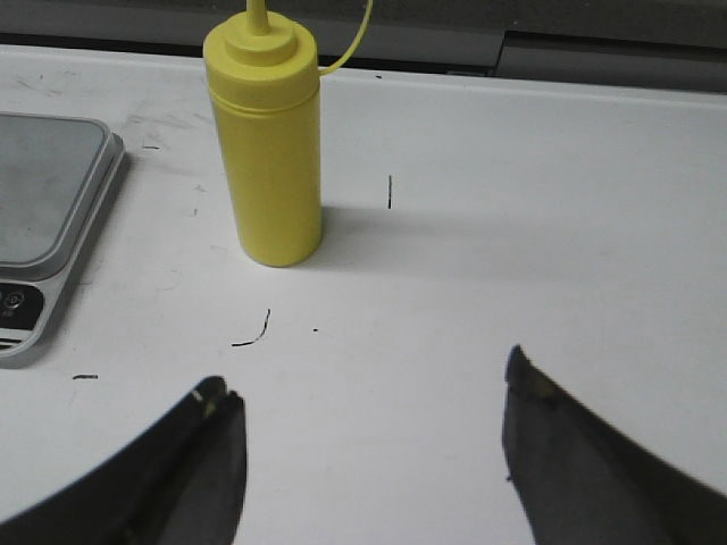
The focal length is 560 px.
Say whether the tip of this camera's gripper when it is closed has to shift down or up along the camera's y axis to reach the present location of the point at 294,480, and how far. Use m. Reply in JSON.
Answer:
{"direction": "down", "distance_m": 0.096}

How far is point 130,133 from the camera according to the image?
491mm

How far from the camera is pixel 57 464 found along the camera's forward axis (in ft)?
1.06

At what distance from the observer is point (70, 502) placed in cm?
7.1

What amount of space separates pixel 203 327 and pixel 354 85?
0.29 metres

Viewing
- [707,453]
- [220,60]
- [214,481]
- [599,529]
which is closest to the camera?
[599,529]

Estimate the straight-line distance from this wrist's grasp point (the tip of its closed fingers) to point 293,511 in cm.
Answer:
23.0

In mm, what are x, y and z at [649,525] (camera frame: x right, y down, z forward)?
(32, 29, 62)

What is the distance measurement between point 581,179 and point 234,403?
1.460 ft

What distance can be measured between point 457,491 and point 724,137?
42.9 cm

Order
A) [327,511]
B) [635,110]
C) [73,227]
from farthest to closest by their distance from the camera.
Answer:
[635,110] > [73,227] > [327,511]

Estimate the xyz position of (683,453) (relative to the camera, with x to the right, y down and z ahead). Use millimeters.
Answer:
(198, 119, 345)

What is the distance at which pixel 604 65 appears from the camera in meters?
0.56

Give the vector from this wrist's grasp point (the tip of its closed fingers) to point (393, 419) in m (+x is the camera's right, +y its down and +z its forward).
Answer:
(0.018, 0.068, 0.233)

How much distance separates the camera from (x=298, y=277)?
411 millimetres

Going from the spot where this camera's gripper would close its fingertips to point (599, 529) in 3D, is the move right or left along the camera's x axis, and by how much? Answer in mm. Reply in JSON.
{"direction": "right", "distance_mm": 28}

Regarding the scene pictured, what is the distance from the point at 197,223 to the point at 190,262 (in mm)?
38

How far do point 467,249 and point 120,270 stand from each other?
0.26 metres

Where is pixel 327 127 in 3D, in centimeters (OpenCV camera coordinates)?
(-3.0, -12.0, 51.1)

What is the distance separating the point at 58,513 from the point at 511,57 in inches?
22.51

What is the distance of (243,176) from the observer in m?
0.34

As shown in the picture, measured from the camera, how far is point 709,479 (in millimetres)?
336

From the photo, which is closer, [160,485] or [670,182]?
[160,485]

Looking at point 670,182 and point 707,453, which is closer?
point 707,453

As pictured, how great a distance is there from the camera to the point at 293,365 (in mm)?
369

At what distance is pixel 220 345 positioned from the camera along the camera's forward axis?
375mm

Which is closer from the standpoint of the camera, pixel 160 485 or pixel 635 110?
pixel 160 485
